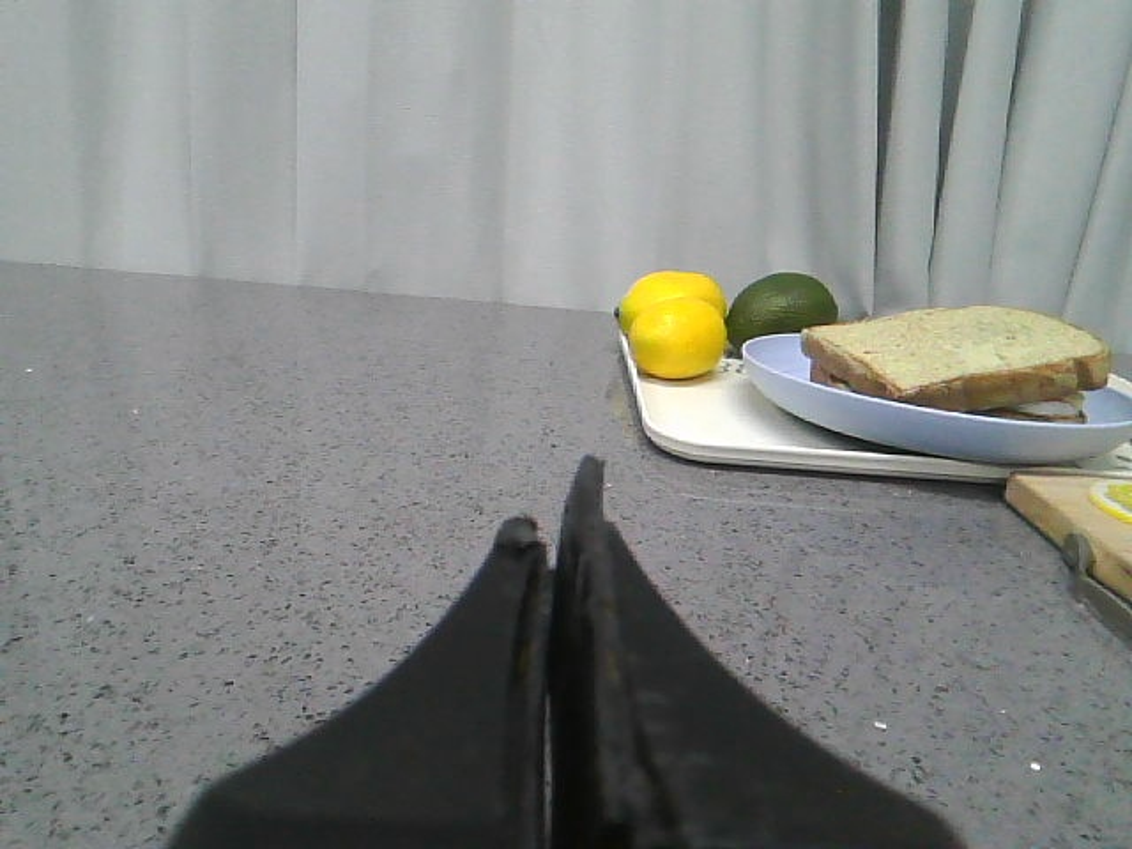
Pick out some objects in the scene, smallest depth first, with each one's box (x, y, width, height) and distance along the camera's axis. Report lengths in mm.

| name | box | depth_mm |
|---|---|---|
| wooden cutting board | [1005, 472, 127, 129] | 399 |
| sandwich | [801, 306, 310, 117] | 461 |
| white tray | [619, 334, 513, 149] | 531 |
| yellow lemon | [628, 297, 99, 82] | 569 |
| light blue plate | [743, 334, 389, 131] | 580 |
| yellow lemon | [617, 271, 110, 63] | 633 |
| white curtain | [0, 0, 1132, 350] | 746 |

